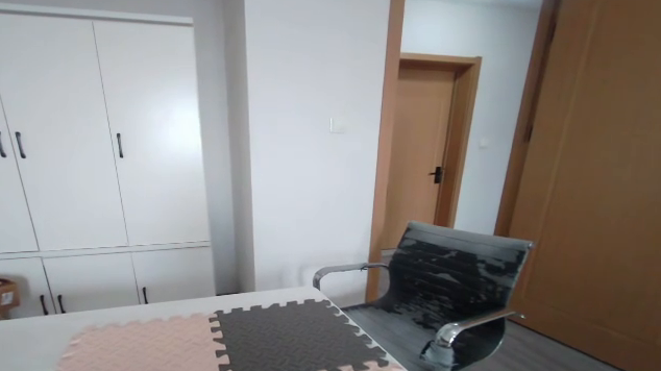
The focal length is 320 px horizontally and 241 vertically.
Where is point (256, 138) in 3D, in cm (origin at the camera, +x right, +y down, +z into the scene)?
(-30.9, -25.5, 135.5)

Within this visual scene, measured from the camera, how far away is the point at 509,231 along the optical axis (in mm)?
2240

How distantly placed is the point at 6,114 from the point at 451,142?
3.647 meters

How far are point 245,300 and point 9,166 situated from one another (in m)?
1.226

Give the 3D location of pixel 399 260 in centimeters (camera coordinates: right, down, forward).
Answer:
(29.5, 43.1, 144.8)

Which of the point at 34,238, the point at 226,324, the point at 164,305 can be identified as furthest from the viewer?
the point at 34,238

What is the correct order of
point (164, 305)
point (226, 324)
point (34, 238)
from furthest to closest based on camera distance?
point (34, 238) > point (164, 305) > point (226, 324)

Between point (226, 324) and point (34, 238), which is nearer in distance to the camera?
point (226, 324)

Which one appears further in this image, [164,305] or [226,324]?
[164,305]

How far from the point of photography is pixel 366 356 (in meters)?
0.582

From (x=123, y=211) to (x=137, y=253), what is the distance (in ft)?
0.928

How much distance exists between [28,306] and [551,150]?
2.885 metres

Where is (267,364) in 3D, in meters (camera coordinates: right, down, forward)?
(-0.108, 0.424, 0.522)

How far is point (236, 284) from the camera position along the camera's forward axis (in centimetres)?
206.7

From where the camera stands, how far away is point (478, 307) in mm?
1185

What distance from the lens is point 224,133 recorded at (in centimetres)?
197.0

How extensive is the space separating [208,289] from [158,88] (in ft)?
4.151

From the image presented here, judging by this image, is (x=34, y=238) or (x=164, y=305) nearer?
(x=164, y=305)

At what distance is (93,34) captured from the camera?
1156mm

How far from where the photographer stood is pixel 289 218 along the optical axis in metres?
1.463

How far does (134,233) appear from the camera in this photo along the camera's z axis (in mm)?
1356

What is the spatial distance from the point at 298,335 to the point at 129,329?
38.7cm

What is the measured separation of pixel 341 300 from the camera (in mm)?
1707
